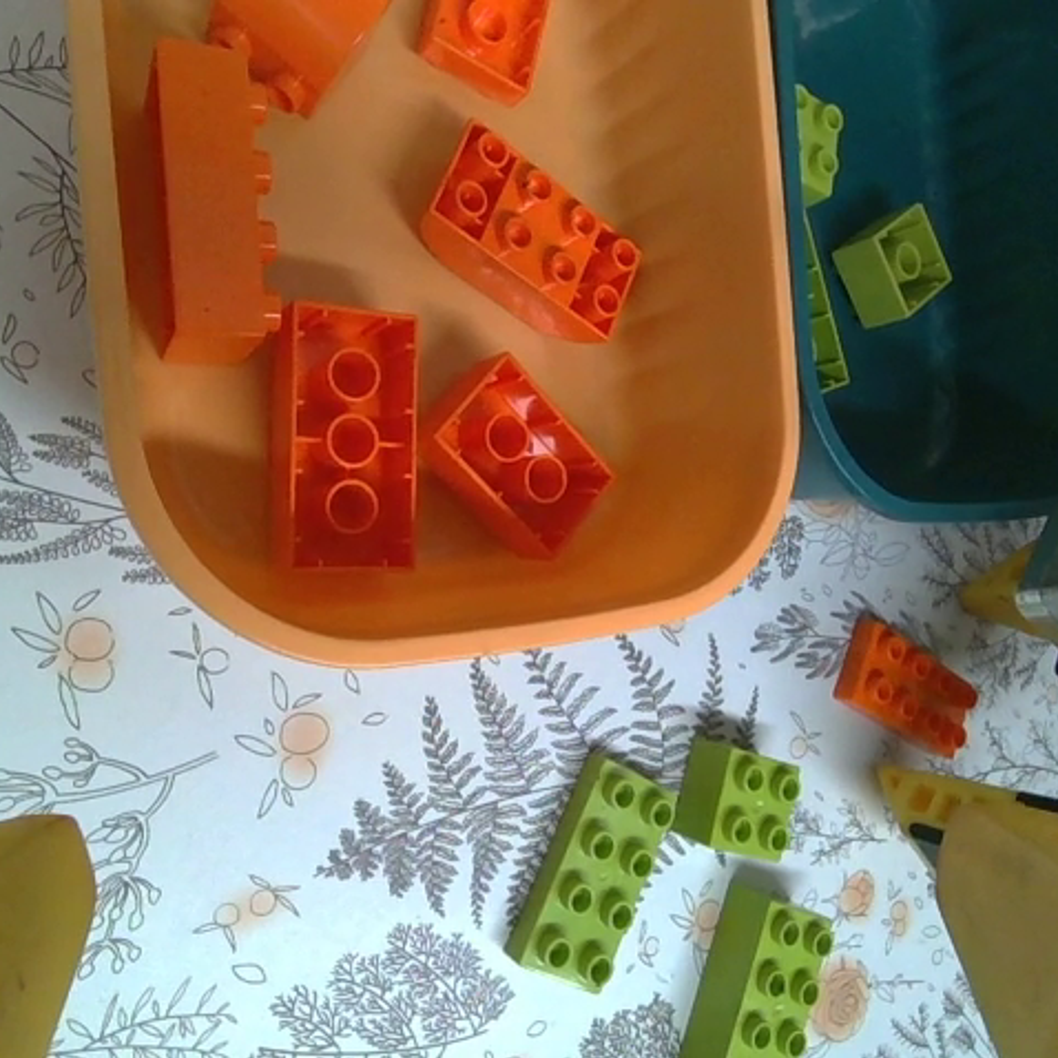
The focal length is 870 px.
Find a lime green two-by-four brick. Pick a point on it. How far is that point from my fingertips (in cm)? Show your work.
Where the fingertips would meet: at (517, 848), depth ≈ 9.4 cm
Lime green two-by-four brick: at (574, 919), depth ≈ 25.1 cm
Forward = object depth - fingertip depth = 25.1 - 9.4 = 15.7 cm
Right of the fingertips ≈ 2.0 cm
Down from the fingertips ≈ 7.9 cm
Distance = √(forward² + right² + down²) = √(15.7² + 2.0² + 7.9²) = 17.7 cm
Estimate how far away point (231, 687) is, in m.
0.217
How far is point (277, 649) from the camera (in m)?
0.158
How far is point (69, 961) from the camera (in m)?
0.090
